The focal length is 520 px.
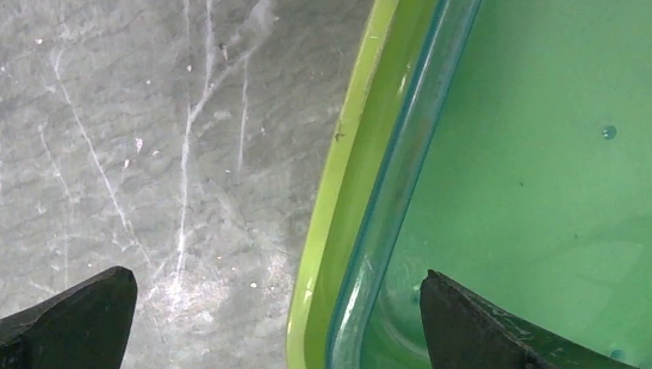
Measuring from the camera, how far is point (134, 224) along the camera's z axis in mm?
284

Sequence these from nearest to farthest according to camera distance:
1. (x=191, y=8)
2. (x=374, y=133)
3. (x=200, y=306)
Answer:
(x=374, y=133)
(x=191, y=8)
(x=200, y=306)

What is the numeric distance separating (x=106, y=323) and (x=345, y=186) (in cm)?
10.7

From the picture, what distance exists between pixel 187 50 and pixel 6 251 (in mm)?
155

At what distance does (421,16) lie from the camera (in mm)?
191

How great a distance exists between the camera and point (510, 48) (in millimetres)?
280

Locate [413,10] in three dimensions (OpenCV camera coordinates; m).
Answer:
(0.031, -0.063, 0.192)

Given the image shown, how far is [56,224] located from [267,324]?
0.13 m

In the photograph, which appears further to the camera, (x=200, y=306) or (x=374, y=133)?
(x=200, y=306)

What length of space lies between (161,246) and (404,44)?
0.18m

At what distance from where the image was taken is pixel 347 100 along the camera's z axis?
20.1 cm

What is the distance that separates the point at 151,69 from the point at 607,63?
24.1 centimetres

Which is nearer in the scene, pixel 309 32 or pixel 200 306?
pixel 309 32

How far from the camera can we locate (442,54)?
7.40 inches

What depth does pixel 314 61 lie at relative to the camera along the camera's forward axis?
27.5cm

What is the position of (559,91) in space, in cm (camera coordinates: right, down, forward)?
(12.5, -5.0, 28.6)

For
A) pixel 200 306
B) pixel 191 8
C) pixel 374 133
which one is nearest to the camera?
pixel 374 133

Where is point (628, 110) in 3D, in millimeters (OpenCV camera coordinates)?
(164, -40, 290)

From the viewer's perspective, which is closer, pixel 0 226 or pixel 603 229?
pixel 0 226

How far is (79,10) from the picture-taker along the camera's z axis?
10.29 inches

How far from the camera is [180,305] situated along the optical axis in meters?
0.29

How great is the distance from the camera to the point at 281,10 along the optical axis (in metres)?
0.27

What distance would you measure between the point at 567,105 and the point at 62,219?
0.29 m
